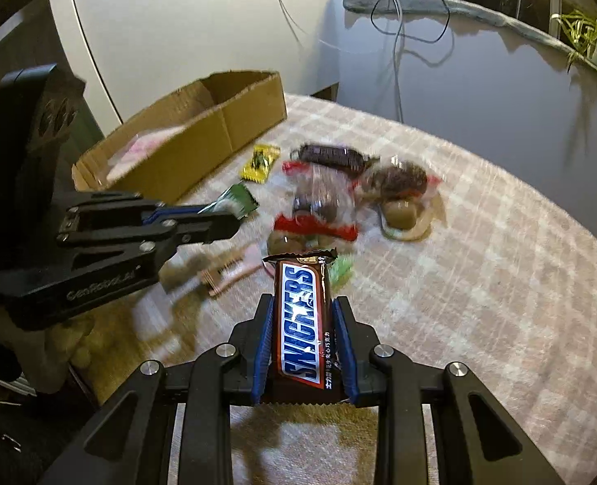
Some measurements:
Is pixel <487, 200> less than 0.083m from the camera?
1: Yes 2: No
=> 2
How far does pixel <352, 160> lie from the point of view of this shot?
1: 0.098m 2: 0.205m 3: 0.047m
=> 2
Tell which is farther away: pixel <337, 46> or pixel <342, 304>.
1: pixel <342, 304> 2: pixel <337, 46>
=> 2
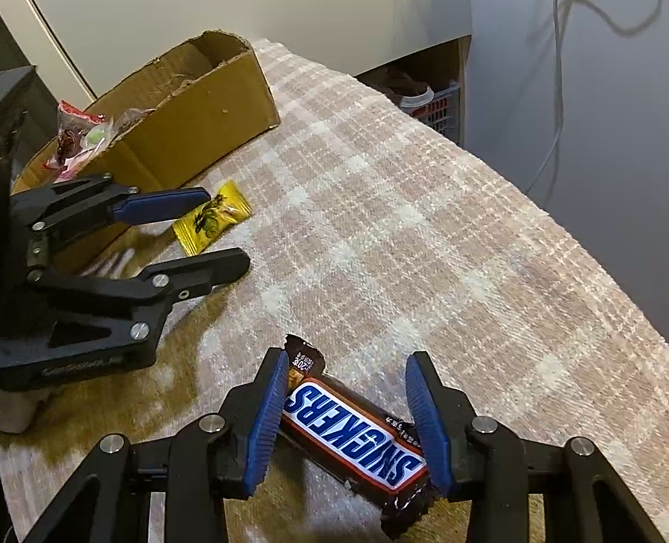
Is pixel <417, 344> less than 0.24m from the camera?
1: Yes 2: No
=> 1
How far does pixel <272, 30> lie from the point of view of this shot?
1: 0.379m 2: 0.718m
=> 1
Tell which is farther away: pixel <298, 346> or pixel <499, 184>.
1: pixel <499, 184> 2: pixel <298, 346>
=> 1
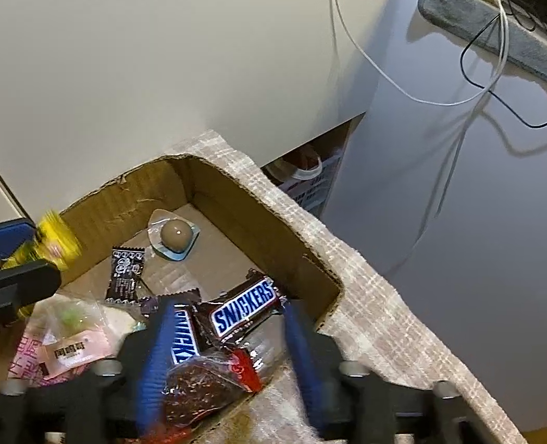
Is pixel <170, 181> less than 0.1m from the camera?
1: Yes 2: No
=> 2
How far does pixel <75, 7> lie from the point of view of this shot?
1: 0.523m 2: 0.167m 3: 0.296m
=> 2
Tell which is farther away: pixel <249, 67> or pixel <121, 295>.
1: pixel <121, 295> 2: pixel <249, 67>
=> 2
